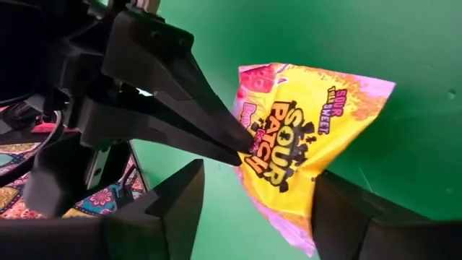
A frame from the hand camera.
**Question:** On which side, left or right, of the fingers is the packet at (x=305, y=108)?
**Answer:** Right.

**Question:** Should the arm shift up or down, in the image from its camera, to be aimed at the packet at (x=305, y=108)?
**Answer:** Up.

